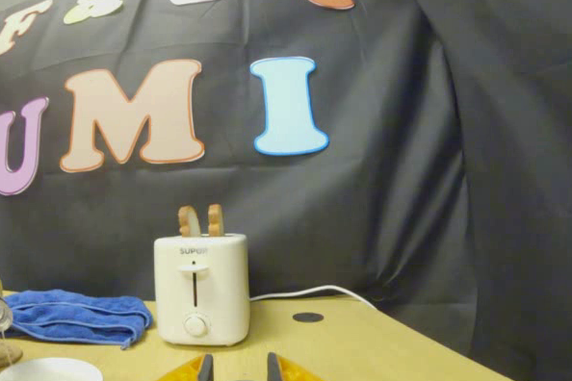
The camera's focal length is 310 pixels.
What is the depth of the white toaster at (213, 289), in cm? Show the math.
Real size ≈ 14.2 cm
Edges: (155, 291), (248, 289)
Apparent size = √((248 - 155)² + (291 - 289)²) = 93 px
Distance = focal length × real size / apparent size = 310 × 14.2 / 93 = 47.3 cm
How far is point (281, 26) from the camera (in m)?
0.72
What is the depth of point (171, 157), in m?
0.74
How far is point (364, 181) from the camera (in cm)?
70.7
